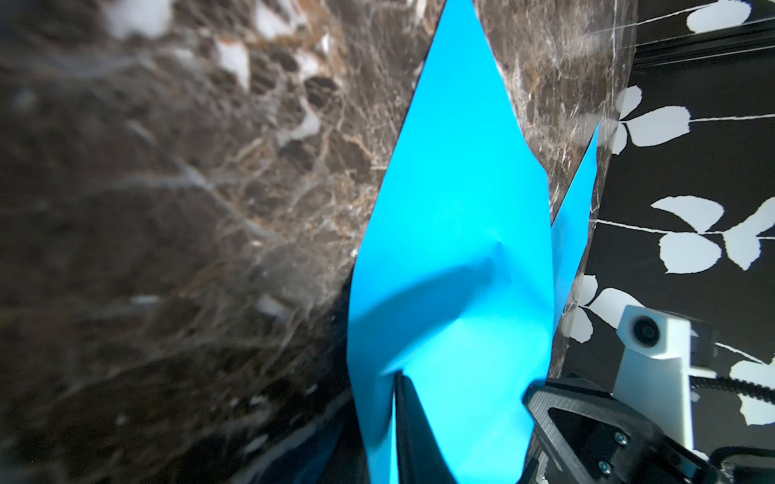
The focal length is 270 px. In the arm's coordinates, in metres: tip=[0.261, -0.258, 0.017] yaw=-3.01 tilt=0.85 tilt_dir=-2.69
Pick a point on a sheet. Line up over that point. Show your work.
Sheet: at (453, 209)
Where the gripper would land: (381, 388)
Error right in the image ≈ 0.038 m
Error up in the image ≈ 0.057 m
Image right, in the arm's axes = (cos(yaw), sin(yaw)) = (cos(-3.01), sin(-3.01)) = (-0.991, -0.131)
Image up, in the arm's axes = (-sin(yaw), cos(yaw)) = (0.131, -0.991)
Move = error right × image right + error up × image up = 0.038 × (-0.991, -0.131) + 0.057 × (0.131, -0.991) = (-0.030, -0.061) m
New position = tip + move = (0.261, -0.258) + (-0.030, -0.061) = (0.231, -0.319) m
Distance to move = √((-0.030)² + (-0.061)²) = 0.068 m
Lined up before the move (within 0.02 m)? 0.068 ≥ 0.02, so no
